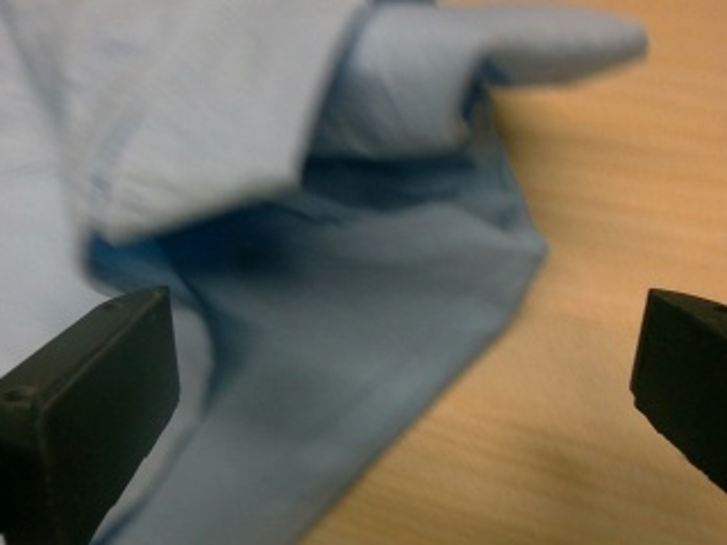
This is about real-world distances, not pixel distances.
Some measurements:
The distance from point (x=464, y=160) to point (x=705, y=241) is 7.3 centimetres.
Point (x=705, y=241) sits 14.3 centimetres from the camera.
The estimated distance from point (x=71, y=439) to point (x=398, y=382) is 7.6 centimetres.
Seen from the camera, point (x=71, y=439) lies at a depth of 6.0 centimetres.
